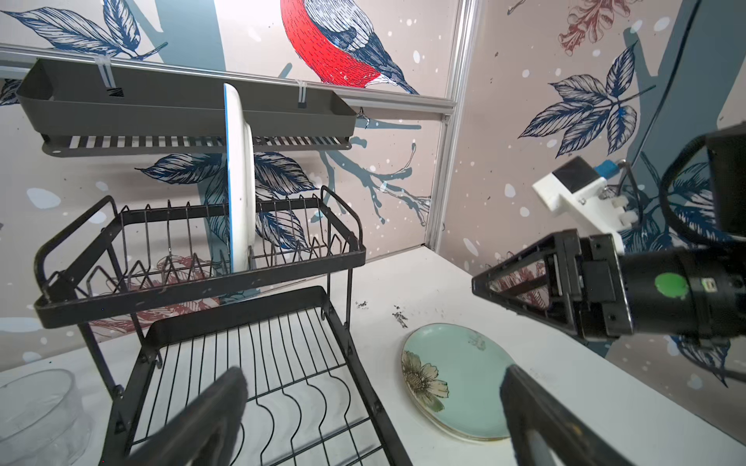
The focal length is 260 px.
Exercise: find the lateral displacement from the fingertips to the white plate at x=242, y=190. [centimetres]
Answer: 10.7 cm left
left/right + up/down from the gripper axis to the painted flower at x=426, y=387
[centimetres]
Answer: 8.8 cm right, 30.3 cm down
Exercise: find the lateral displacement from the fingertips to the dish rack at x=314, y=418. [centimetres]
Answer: 7.6 cm left
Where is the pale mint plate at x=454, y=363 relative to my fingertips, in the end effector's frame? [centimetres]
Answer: 14.9 cm right, 31.5 cm down, 24.6 cm forward
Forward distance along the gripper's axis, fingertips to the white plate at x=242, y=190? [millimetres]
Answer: 153 mm
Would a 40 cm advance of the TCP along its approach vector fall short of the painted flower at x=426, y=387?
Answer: Nope
